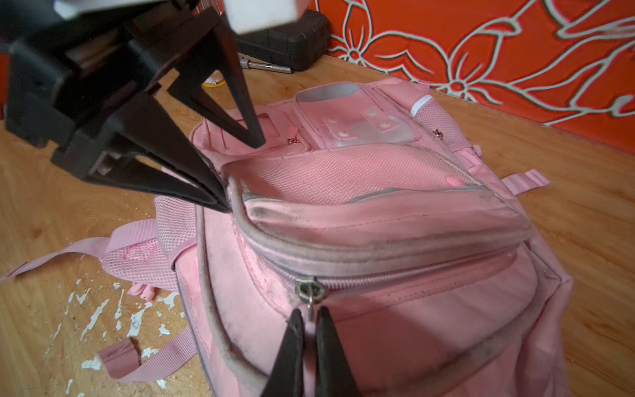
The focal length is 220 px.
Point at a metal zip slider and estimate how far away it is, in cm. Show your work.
Pixel: (312, 291)
Edge pixels: (302, 300), (327, 290)
Size in the image = sqrt((327 - 302)^2 + (300 - 290)^2) = 27 px
True size: about 1.2 cm
Depth = focal length * true size / size in the image = 220 * 1.2 / 27 = 9.8 cm
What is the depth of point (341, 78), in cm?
47.6
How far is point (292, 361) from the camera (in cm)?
6.6
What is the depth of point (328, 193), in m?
0.16
